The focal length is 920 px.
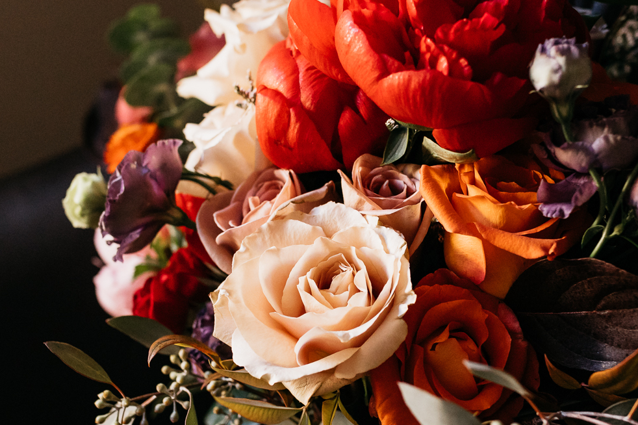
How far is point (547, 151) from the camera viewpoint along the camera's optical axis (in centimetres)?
43

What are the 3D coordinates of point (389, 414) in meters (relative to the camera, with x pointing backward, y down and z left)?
(-0.42, 0.09, -0.03)

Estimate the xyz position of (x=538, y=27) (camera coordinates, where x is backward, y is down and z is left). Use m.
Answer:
(-0.42, -0.09, -0.10)

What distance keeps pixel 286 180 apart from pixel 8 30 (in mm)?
1031

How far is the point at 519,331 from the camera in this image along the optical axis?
0.42 metres

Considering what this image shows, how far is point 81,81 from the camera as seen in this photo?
1.47 meters

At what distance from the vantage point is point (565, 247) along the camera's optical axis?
1.39 ft

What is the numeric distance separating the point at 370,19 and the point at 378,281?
0.39 ft

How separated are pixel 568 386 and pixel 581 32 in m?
0.17

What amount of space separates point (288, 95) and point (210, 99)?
116 millimetres

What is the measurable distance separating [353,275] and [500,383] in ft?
0.30

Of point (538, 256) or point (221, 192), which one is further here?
point (221, 192)

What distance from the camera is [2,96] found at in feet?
4.57

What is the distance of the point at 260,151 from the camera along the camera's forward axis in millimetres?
503

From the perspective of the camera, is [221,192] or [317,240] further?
[221,192]

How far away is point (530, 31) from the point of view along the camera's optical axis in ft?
1.39

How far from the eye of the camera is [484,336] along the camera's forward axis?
1.35 ft

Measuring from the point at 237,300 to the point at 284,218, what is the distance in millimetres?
48

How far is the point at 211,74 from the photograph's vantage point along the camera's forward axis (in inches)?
22.6

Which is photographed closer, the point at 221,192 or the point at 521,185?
the point at 521,185

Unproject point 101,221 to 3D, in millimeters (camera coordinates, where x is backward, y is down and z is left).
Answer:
(-485, 5, 112)
